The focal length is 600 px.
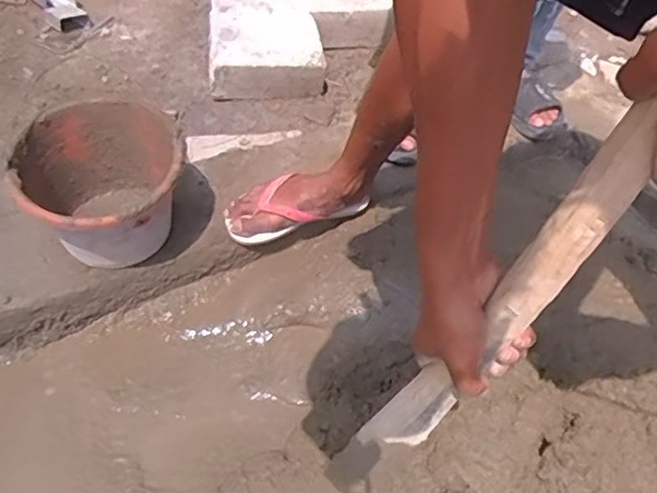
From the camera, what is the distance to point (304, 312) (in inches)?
35.97

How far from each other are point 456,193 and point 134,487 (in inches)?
24.20

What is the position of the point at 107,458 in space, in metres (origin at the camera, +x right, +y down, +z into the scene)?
(-0.296, 0.285, 0.810)

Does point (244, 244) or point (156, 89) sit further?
point (156, 89)

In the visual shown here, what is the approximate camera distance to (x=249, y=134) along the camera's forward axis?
121.9 cm

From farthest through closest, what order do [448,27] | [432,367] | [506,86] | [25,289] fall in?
[25,289] > [432,367] > [506,86] > [448,27]

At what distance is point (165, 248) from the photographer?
0.90 metres

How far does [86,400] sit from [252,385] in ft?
0.77

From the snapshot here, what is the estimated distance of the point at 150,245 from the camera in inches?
34.77

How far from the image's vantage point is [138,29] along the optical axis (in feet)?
4.76

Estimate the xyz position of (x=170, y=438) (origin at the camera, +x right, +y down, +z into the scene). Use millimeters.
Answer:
(-218, 266, 836)

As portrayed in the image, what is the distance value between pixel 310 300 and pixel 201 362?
7.41 inches

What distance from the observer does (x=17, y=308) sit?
82.7 centimetres

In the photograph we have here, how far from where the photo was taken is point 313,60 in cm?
127.0

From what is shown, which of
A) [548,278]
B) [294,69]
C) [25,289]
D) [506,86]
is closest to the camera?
[506,86]

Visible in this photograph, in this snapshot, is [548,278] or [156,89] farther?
[156,89]

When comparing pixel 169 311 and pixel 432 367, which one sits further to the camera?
pixel 169 311

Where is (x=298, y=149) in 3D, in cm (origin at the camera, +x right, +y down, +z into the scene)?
(-5.4, -17.5, 108.1)

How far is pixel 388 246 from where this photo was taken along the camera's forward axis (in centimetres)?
95.9

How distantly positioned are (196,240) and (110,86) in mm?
581

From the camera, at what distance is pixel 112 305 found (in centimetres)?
90.2

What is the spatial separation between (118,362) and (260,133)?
0.54 m

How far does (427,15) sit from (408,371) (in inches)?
22.21
